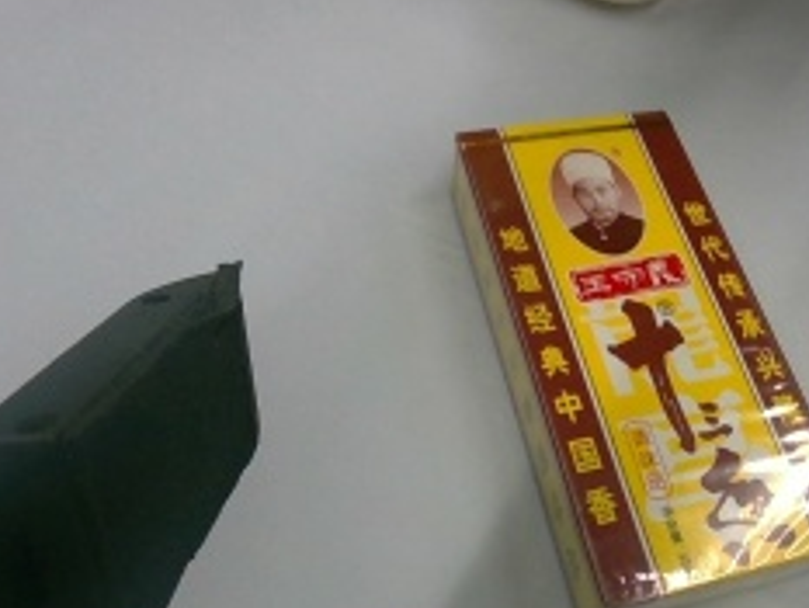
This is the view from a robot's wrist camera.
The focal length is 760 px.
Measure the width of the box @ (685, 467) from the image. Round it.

Something like 0.06 m.

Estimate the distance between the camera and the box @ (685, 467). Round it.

Looks like 0.15 m.

